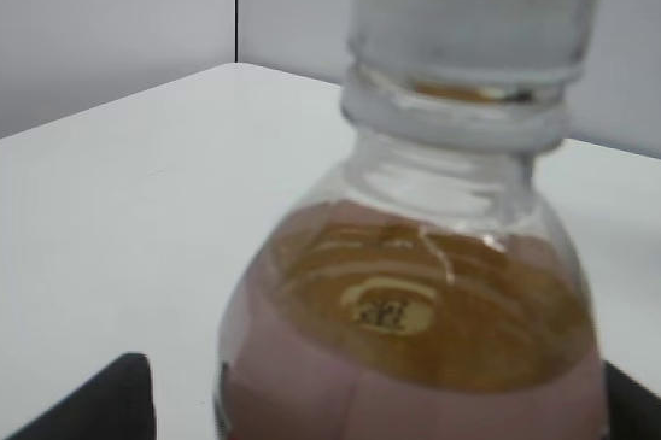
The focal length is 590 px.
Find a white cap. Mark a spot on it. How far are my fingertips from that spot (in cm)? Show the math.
Where the fingertips would meet: pixel (353, 390), depth ≈ 12.0 cm
White cap: pixel (449, 17), depth ≈ 60.5 cm
Ahead = object depth − fingertip depth = 60.5 − 12.0 = 48.5 cm
Right of the fingertips ≈ 10.8 cm
Down from the fingertips ≈ -23.7 cm
Distance = √(ahead² + right² + down²) = √(48.5² + 10.8² + (-23.7)²) = 55.1 cm
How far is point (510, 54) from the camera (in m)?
0.603
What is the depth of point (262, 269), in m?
0.349
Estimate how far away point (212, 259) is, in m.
0.360
